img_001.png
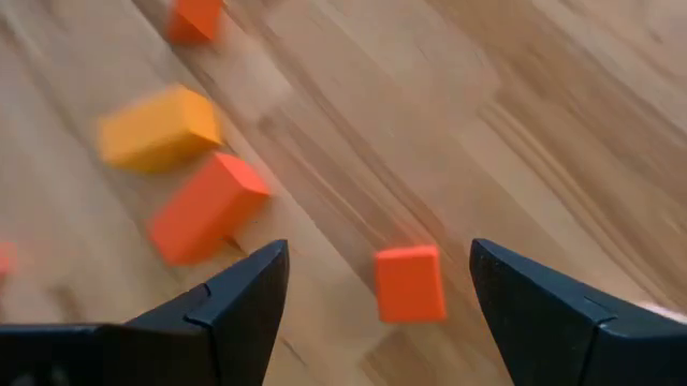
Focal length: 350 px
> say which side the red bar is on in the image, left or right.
Left.
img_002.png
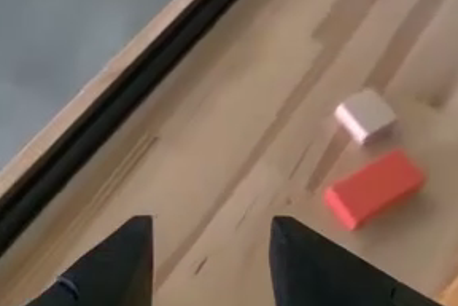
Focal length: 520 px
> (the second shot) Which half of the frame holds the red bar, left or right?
Right.
